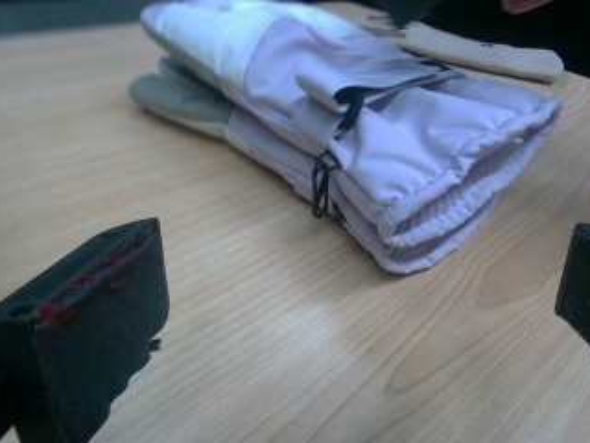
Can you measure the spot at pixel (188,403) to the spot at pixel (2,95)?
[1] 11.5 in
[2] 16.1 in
[1] 11.5 in
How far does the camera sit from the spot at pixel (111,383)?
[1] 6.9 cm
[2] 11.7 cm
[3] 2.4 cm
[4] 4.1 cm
[1] 6.9 cm
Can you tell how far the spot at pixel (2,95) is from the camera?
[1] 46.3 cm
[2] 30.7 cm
[2] 30.7 cm
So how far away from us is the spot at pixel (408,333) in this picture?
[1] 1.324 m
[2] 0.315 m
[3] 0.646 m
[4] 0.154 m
[4] 0.154 m
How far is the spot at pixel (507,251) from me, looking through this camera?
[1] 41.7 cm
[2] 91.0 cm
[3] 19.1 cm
[3] 19.1 cm
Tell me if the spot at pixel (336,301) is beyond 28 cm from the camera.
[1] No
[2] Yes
[1] No
